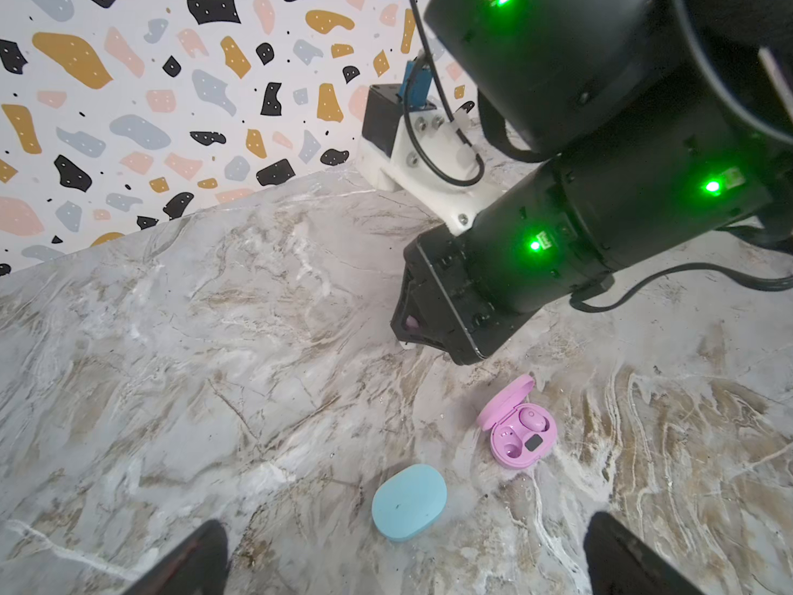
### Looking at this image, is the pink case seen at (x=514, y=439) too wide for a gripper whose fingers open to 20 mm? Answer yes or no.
Yes.

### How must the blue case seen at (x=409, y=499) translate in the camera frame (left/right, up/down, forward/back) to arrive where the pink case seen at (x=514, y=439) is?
Right by 87 mm; up by 34 mm; forward by 29 mm.

